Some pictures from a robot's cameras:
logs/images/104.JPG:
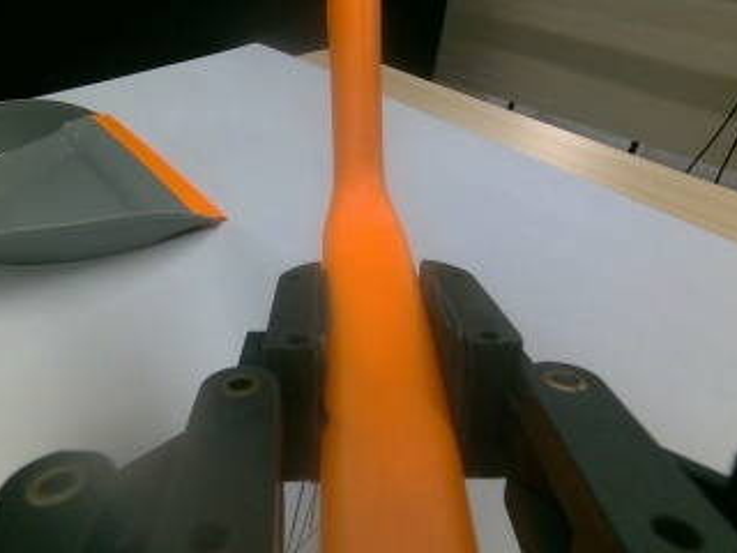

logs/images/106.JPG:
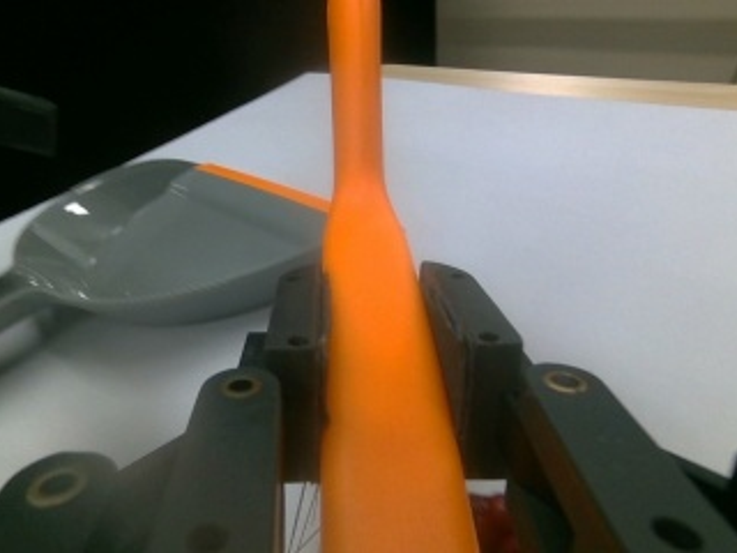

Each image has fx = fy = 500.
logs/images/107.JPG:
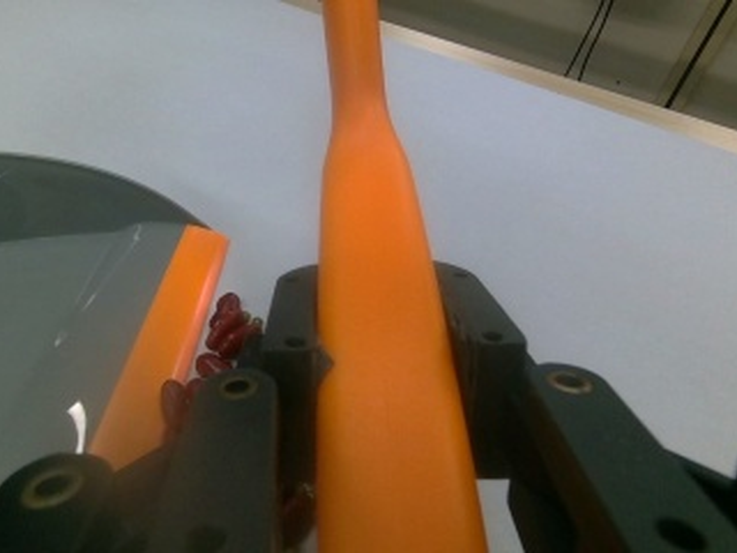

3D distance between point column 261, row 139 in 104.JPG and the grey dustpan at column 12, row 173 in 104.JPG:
15.8cm
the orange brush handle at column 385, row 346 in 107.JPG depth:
8.4cm
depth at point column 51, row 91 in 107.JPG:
26.5cm
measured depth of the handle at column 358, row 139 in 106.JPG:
11.4cm
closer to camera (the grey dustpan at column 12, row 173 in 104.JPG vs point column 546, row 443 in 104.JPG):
Point column 546, row 443 in 104.JPG
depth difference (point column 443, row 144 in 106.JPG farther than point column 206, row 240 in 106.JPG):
5.9cm
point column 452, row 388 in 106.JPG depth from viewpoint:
8.1cm
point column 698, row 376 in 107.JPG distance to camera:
17.6cm
